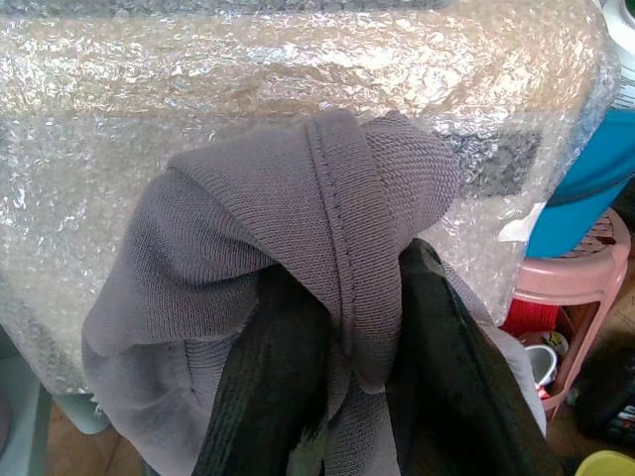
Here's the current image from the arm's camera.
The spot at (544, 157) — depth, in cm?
24.3
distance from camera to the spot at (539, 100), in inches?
8.8
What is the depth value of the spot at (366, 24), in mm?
201
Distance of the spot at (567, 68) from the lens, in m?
0.214
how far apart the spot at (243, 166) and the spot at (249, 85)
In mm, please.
163
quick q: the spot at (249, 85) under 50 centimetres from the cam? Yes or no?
Yes.
